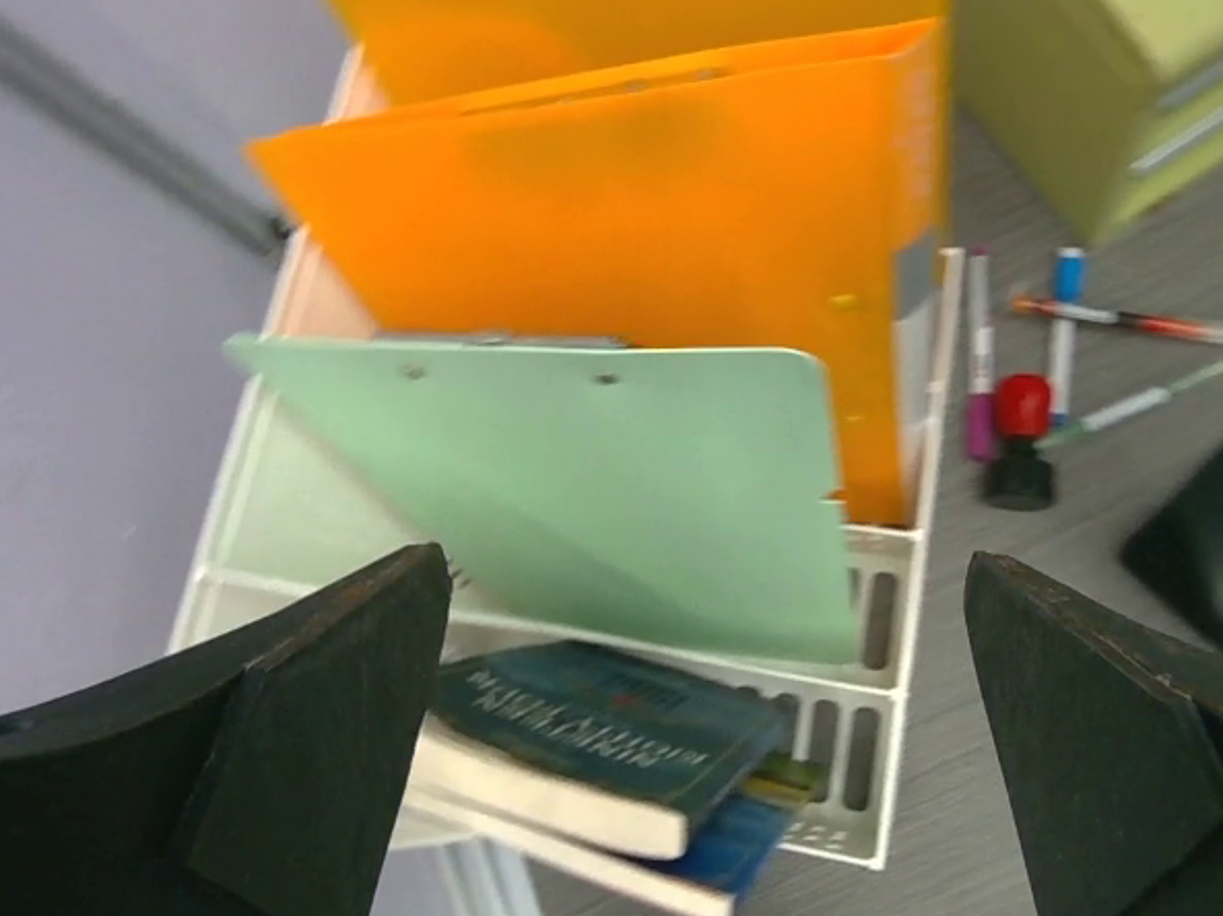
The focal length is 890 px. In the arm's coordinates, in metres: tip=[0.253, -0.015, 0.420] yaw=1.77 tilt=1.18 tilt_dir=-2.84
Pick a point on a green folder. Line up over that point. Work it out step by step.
Green folder: at (568, 483)
Spot straight below the gripper: (869, 682)
Error right in the image ≈ -0.104 m
Error up in the image ≈ 0.070 m
Image right, in the arm's axes = (cos(yaw), sin(yaw)) = (cos(1.77), sin(1.77)) = (-0.198, 0.980)
Image up, in the arm's axes = (-sin(yaw), cos(yaw)) = (-0.980, -0.198)
Move = error right × image right + error up × image up = -0.104 × (-0.198, 0.980) + 0.070 × (-0.980, -0.198) = (-0.048, -0.116) m
New position = tip + move = (0.253, -0.015) + (-0.048, -0.116) = (0.205, -0.131) m
Distance to move = √((-0.048)² + (-0.116)²) = 0.126 m
Lined up before moving (within 0.02 m)? 0.126 ≥ 0.02, so no
